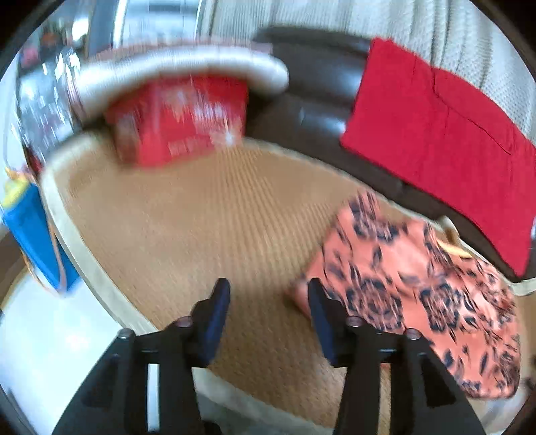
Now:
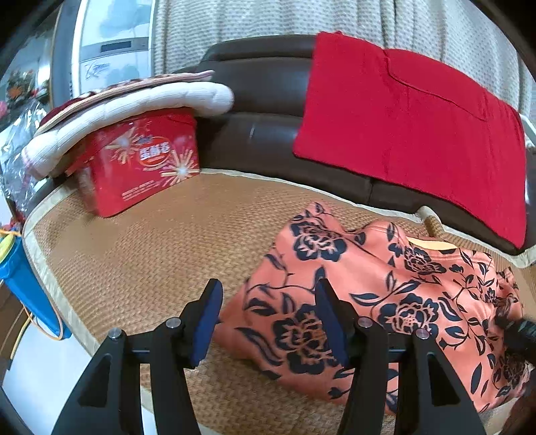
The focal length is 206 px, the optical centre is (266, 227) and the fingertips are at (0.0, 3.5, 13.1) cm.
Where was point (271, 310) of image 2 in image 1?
[343, 275]
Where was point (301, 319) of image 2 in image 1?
[366, 289]
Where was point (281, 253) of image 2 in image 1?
[346, 231]
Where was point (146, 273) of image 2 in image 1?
[196, 232]
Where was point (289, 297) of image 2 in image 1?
[356, 269]
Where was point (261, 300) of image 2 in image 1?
[336, 266]
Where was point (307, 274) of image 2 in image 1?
[367, 252]
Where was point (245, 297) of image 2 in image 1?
[324, 261]
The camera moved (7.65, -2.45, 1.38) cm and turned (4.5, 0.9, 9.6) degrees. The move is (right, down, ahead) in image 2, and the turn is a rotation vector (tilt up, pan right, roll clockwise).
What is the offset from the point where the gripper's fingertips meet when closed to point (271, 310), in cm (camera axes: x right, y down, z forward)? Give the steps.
Match in image 1: (343, 275)
Lens distortion: small
Corrected for the turn = (343, 275) rotated by (-4.5, -0.9, -9.6) degrees = (349, 278)
Disparity in x = 349 − 271 = 78 px
Pixels from centre = 349 − 266 = 83 px
Depth = (focal length × move right − pixels from centre × move ahead) / disparity = (206 × 7.65 − 83 × 1.38) / 78 = (1575.9 − 114.54) / 78 = 1461.36 / 78 = 18.7 cm
Right of the camera ≈ 0.5 cm
Down from the camera ≈ 7.9 cm
Offset = (right, down, depth) − fingertips = (0.5, 7.9, 18.7) − (0.0, 3.5, 13.1) = (0.5, 4.4, 5.6) cm
Between the fingers? no
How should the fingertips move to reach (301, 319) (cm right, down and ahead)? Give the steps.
Match in image 1: (366, 289)
Lens distortion: too large to triangulate
Depth by eye ≈ 18.3 cm
Right of the camera ≈ 3.4 cm
Down from the camera ≈ 8.9 cm
Offset = (right, down, depth) − fingertips = (3.4, 8.9, 18.3) − (0.0, 3.5, 13.1) = (3.4, 5.4, 5.2) cm
Between the fingers? no
